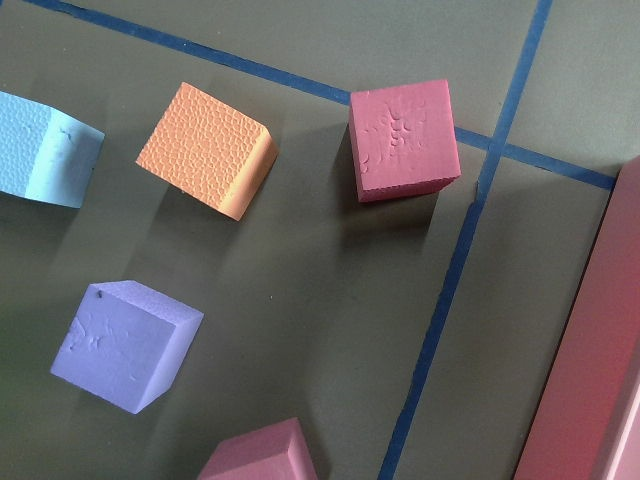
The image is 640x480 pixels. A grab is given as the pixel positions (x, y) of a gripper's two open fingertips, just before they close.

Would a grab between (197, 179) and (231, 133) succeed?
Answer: No

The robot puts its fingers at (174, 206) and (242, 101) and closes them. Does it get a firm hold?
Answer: Yes

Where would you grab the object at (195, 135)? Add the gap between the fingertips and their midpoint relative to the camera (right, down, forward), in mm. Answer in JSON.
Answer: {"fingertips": [[177, 209], [251, 104]], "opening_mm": 87, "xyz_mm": [-72, -56, 314]}

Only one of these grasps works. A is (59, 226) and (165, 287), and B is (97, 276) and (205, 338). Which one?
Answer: B

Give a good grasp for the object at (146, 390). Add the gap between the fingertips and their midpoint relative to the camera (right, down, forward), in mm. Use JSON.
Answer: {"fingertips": [[103, 281], [153, 406]], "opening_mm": 90, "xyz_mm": [-129, 70, 310]}

